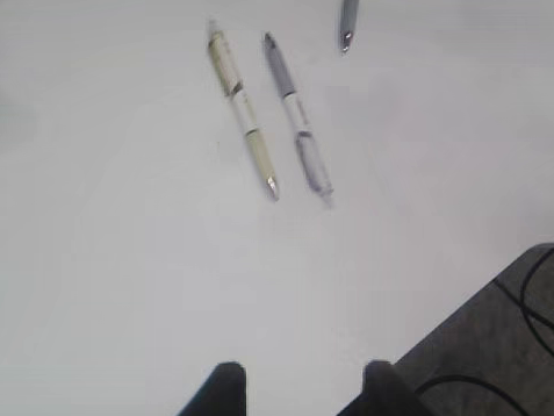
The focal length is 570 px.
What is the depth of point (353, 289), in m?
0.431
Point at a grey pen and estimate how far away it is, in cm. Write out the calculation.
Position in the image: (315, 172)
Endpoints: (265, 35), (325, 200)
Size in the image = √((325 − 265)² + (200 − 35)²) = 176 px
Actual size ≈ 14.0 cm
Depth = focal length × actual size / size in the image = 570 × 14.0 / 176 = 45.3 cm
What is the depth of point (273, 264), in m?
0.417
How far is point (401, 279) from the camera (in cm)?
44.5
